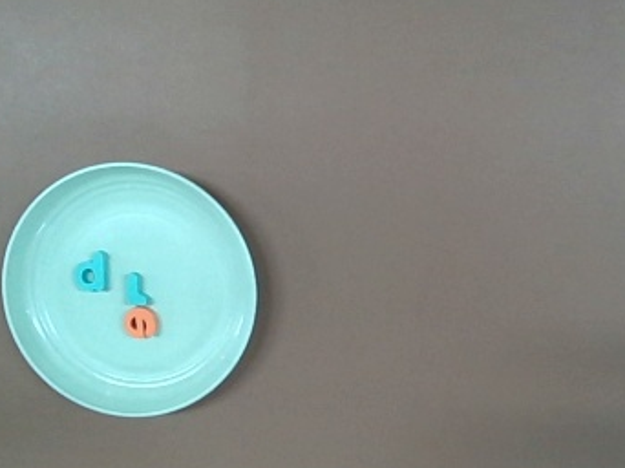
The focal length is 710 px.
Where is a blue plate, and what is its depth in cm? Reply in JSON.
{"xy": [110, 222], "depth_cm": 55.7}
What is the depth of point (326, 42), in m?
0.538
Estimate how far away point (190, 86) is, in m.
0.546
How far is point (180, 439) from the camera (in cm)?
58.3
